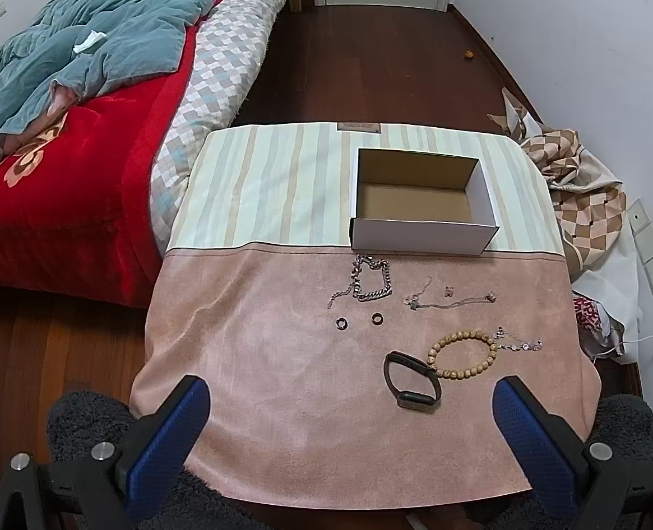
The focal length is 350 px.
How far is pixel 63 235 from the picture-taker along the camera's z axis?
0.507m

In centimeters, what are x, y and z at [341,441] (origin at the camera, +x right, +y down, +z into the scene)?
(1.3, 18.7, 33.2)

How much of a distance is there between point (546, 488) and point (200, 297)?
1.358 ft

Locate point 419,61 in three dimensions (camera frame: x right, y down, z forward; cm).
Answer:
(44.5, -102.3, 145.6)

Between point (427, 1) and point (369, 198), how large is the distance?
2284mm

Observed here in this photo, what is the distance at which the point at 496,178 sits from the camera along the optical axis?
497 millimetres

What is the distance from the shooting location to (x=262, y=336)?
392 mm

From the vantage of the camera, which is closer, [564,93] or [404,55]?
[564,93]

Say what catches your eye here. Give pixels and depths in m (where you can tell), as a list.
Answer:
- pink suede-like cloth (257, 367): 0.374 m
- red-quilted bed (55, 177)
- silver curb-chain bracelet (367, 279)
- striped cream cloth (268, 194): 0.488 m
- thin silver chain (452, 303)
- round wooden bead bracelet (463, 356)

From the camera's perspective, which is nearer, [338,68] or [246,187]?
[246,187]

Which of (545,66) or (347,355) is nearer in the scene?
(347,355)

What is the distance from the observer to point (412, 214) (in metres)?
0.464

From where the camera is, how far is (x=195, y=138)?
551 mm

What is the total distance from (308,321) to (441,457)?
220 mm

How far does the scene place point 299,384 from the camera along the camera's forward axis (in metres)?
0.364

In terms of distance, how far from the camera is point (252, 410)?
35.0 cm

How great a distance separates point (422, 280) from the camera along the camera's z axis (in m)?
0.418

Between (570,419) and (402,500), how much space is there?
23.3 centimetres
